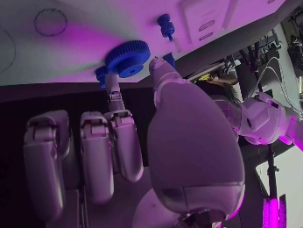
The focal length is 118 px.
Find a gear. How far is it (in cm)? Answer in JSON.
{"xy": [127, 58], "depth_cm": 13.9}
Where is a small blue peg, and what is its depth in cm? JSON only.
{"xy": [167, 24], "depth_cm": 10.6}
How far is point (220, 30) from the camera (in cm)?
16.7
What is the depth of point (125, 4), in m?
0.078
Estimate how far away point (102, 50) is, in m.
0.122
